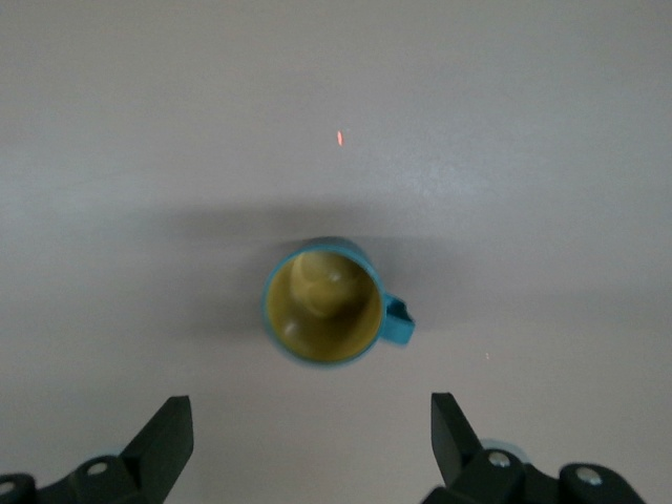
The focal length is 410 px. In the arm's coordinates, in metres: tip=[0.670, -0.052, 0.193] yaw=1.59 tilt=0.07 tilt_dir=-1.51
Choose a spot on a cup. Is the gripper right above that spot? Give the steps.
Cup: at (323, 305)
Where the gripper would land: (339, 295)
Gap right in the image ≈ -0.013 m
Gap up in the image ≈ -0.009 m
Image right, in the arm's axes = (cos(yaw), sin(yaw)) = (cos(1.59), sin(1.59)) = (-0.019, 1.000)
Image up, in the arm's axes = (-sin(yaw), cos(yaw)) = (-1.000, -0.019)
Move = gap right × image right + gap up × image up = -0.013 × (-0.019, 1.000) + (-0.009) × (-1.000, -0.019) = (0.009, -0.013) m
New position = tip + move = (0.670, -0.052) + (0.009, -0.013) = (0.679, -0.065) m
Distance to move = √(0.009² + (-0.013)²) = 0.016 m
Lined up (within 0.02 m)? 0.016 < 0.02, so yes
